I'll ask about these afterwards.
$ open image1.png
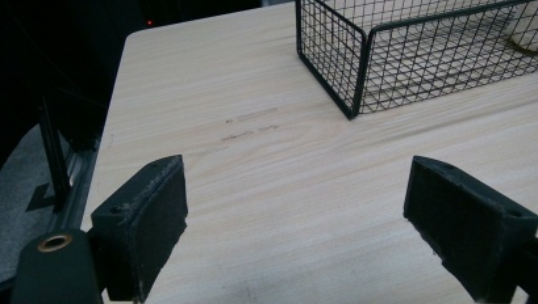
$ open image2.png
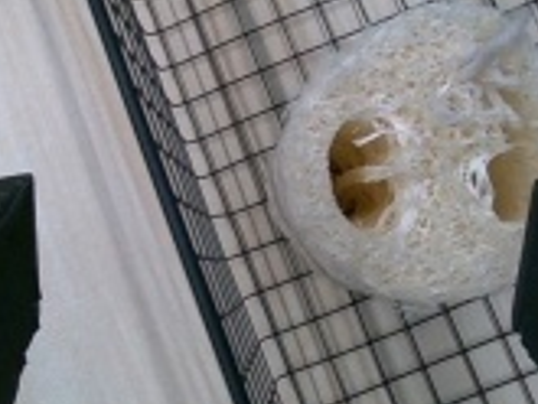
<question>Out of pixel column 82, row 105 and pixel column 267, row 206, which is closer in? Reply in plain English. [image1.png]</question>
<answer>Between pixel column 82, row 105 and pixel column 267, row 206, the one more in the foreground is pixel column 267, row 206.</answer>
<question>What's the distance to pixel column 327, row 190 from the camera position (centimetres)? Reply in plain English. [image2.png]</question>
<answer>The z-distance from the camera to pixel column 327, row 190 is 14.8 centimeters.</answer>
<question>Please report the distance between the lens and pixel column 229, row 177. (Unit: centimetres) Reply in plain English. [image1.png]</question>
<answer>Looking through the camera, pixel column 229, row 177 is about 22.7 centimeters away.</answer>
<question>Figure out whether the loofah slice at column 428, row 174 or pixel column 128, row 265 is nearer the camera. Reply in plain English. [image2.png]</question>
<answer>Out of pixel column 128, row 265 and the loofah slice at column 428, row 174, closest to the camera is the loofah slice at column 428, row 174.</answer>
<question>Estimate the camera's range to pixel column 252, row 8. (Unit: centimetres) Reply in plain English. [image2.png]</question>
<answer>The scene depth at pixel column 252, row 8 is 23.2 centimeters.</answer>
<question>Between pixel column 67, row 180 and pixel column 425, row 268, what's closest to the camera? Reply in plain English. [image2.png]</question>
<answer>Comparing pixel column 67, row 180 and pixel column 425, row 268, the smaller distance from the camera belongs to pixel column 425, row 268.</answer>
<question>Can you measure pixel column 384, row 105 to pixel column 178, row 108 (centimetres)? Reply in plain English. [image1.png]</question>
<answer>Taking depth into account, pixel column 384, row 105 and pixel column 178, row 108 are 21.1 centimeters apart.</answer>
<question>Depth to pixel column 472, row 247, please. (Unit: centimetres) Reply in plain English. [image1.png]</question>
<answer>The camera is separated from pixel column 472, row 247 by 7.0 centimeters.</answer>
